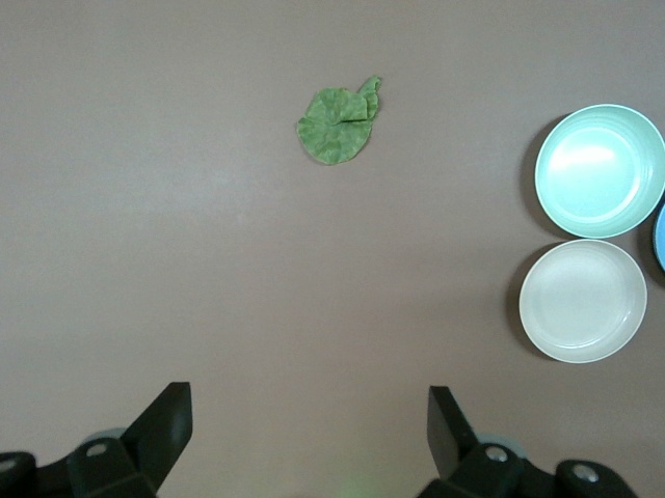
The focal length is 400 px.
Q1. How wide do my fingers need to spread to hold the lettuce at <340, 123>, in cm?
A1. 12.0 cm

